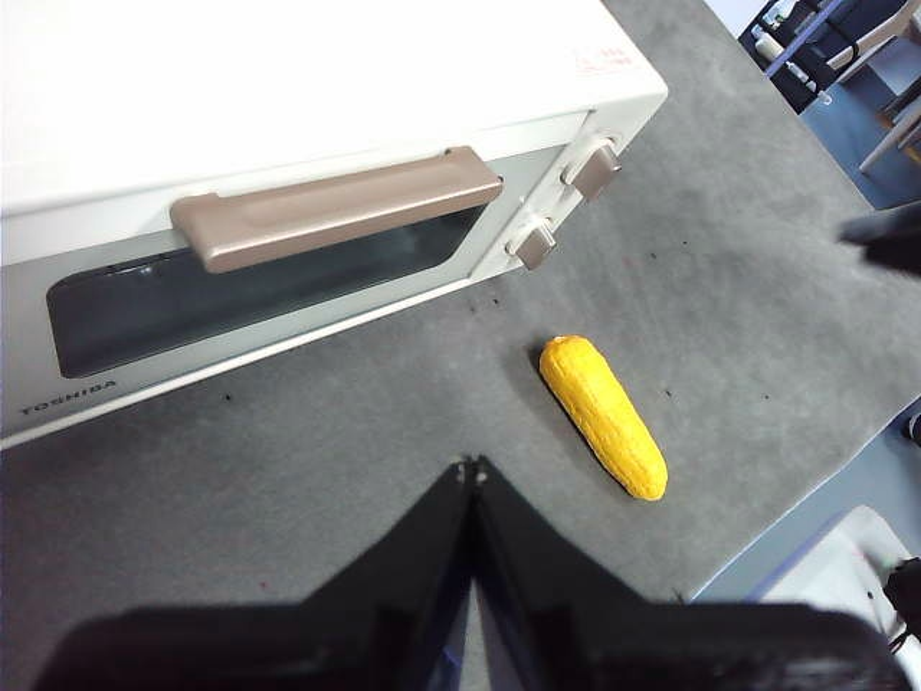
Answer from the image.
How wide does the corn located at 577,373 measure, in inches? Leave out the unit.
1.6
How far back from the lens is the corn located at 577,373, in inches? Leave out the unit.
18.5
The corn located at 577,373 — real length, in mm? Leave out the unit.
137
